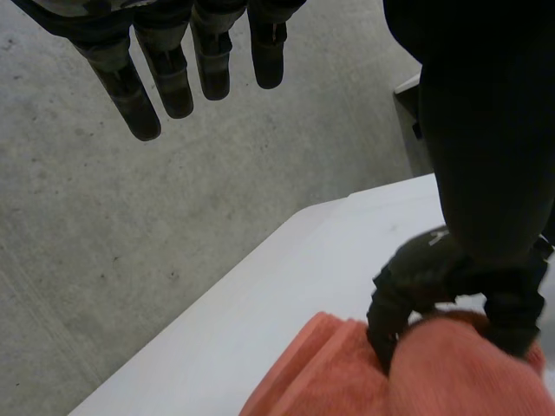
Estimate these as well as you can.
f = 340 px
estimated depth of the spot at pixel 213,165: 827 millimetres.
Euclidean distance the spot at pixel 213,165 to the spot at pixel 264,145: 198 millimetres.
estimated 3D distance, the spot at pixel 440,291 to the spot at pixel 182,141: 673 millimetres.
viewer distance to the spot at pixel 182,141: 778 millimetres.
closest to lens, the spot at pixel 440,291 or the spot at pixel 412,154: The spot at pixel 440,291.
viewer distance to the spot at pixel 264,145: 966 millimetres.
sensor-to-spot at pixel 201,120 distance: 827 millimetres.
